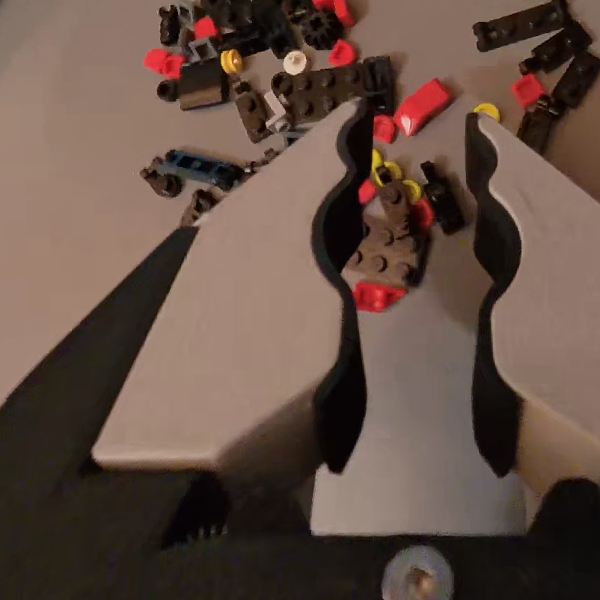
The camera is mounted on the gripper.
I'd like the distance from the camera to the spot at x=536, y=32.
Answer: 6.1 inches
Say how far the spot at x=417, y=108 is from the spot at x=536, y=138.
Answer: 1.4 inches
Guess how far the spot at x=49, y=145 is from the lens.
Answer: 9.2 inches
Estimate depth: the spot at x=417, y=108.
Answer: 6.6 inches
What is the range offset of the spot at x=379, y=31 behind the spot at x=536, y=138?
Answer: 0.9 inches
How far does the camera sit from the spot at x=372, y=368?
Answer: 7.2 inches
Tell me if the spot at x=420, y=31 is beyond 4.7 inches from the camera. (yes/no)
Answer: Yes
